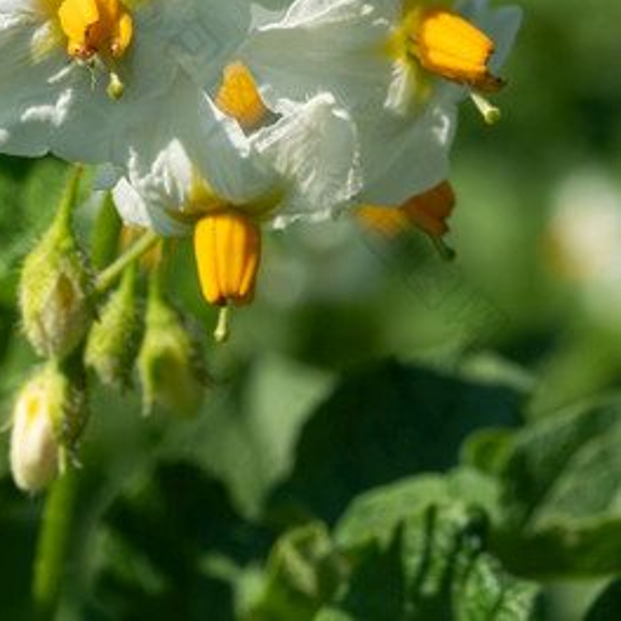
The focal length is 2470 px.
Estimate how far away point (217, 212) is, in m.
0.210
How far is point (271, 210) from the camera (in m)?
0.211
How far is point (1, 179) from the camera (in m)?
0.246
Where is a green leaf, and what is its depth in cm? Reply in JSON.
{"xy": [389, 431], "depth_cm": 26.4}
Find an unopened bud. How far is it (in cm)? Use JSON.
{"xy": [170, 358], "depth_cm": 22.8}
